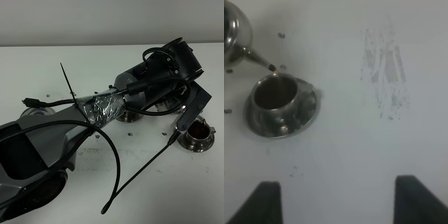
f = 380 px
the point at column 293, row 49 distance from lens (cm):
53.7
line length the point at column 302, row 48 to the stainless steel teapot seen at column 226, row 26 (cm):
18.5
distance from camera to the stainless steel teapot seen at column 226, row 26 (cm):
36.0
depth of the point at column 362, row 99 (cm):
46.5
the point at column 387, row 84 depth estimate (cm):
47.5
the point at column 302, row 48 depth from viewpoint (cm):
53.6
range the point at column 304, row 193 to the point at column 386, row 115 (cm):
13.1
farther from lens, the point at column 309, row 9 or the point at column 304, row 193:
point at column 309, row 9
